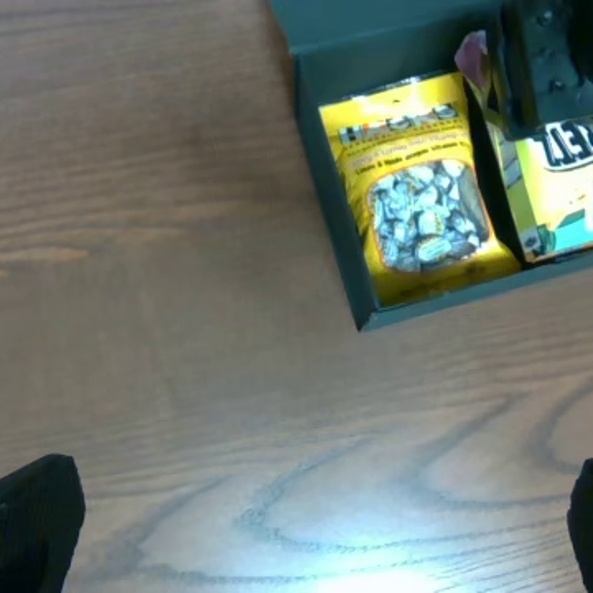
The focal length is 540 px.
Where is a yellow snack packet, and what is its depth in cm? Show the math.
Position in the image: (396, 129)
Opposite edges: (388, 87), (450, 291)
Apparent size = √((450 − 388)² + (291 − 87)²) = 213 px
Actual size ≈ 16.3 cm
Depth = focal length × actual size ÷ apparent size = 540 × 16.3 ÷ 213 = 41.3 cm
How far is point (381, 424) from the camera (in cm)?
38.2
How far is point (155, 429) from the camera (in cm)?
37.8
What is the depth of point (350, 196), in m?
0.39
